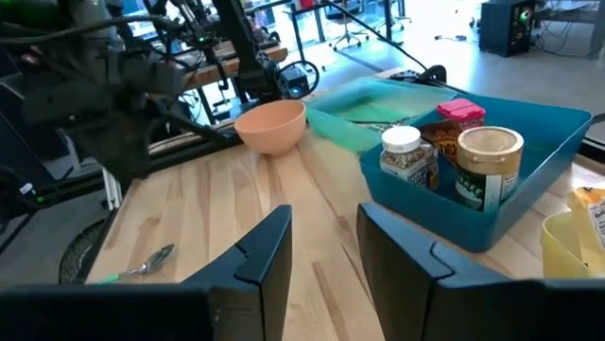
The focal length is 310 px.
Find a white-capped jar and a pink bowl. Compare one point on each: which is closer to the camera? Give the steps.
White-capped jar: at (408, 156), depth ≈ 36.1 cm
Pink bowl: at (261, 136), depth ≈ 58.4 cm
Compare the depths: 36.1 < 58.4
Closer: white-capped jar
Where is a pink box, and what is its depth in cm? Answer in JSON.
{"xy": [460, 110], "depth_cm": 43.9}
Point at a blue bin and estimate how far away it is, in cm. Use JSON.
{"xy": [551, 127], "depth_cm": 42.8}
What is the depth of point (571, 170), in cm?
40.6
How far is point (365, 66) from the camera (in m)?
3.660
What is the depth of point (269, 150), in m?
0.609
